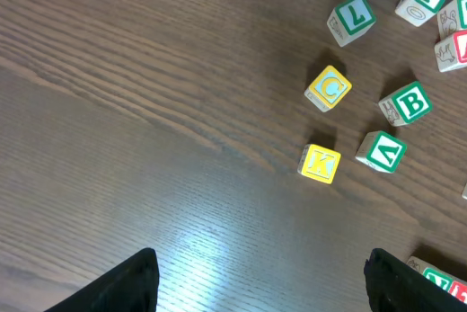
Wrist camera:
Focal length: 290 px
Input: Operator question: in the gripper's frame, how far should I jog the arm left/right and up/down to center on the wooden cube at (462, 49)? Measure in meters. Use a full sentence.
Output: The sideways and vertical offset from the gripper's axis to the wooden cube at (462, 49) is 0.19 meters to the right and 0.05 meters up.
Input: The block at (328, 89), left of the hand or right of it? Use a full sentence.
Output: Measured against the claw, the block at (328, 89) lies right.
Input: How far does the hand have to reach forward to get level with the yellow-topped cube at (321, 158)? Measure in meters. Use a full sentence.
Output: For the fingertips to be even with the yellow-topped cube at (321, 158), the arm must advance 0.17 meters.
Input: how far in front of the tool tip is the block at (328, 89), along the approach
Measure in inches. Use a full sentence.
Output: For the fingertips to be even with the block at (328, 89), the arm must advance 8 inches.
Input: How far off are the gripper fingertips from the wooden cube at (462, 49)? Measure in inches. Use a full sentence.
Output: Distance from the claw tips to the wooden cube at (462, 49) is estimated at 11 inches.
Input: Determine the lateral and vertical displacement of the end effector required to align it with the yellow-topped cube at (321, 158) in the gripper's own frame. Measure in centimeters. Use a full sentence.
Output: In the end effector's frame, pointing the fingers straight at the yellow-topped cube at (321, 158) calls for a shift of 6 centimeters to the right and 4 centimeters down.
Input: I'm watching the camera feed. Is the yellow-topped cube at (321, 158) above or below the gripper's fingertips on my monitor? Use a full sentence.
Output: In the photo, the yellow-topped cube at (321, 158) is above the gripper's fingertips.
